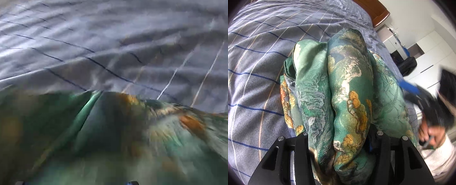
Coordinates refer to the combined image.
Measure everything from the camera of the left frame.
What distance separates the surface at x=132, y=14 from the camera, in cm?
approximately 47.6 cm

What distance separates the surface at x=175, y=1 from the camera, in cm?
approximately 57.9 cm

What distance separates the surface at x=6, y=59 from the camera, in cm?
approximately 33.3 cm

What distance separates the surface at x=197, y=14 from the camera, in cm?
approximately 49.4 cm

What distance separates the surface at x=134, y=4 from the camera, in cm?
approximately 53.8 cm

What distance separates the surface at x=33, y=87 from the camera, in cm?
approximately 27.4 cm

